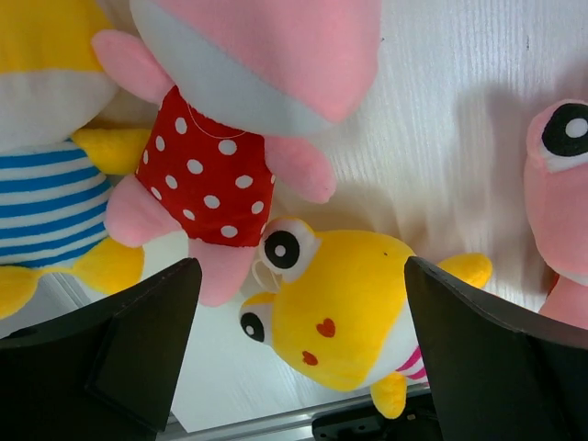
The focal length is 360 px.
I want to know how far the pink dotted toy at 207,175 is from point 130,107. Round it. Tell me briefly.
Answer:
About 9 centimetres, straight-line.
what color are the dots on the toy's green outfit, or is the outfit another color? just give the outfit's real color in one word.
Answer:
red
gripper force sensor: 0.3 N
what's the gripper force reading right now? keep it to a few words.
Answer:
0.3 N
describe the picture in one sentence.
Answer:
a gripper's two black fingers are over a pale surface where several soft plush toys with striped or dotted outfits are lying.
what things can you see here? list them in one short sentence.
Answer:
there are two yellow plush toys, two pink plush toys and a pale wood-look surface, with dark gripper fingers at the bottom.
